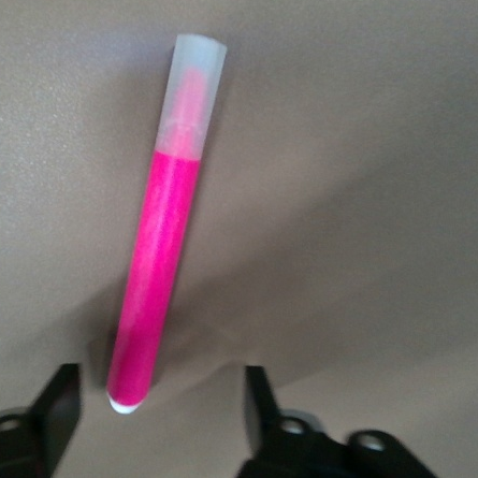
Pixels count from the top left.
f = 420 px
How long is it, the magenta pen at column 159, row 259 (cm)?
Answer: 13.4 centimetres
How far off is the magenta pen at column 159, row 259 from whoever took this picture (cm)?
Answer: 14.0 centimetres
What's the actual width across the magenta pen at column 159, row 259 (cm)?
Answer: 1.6 centimetres
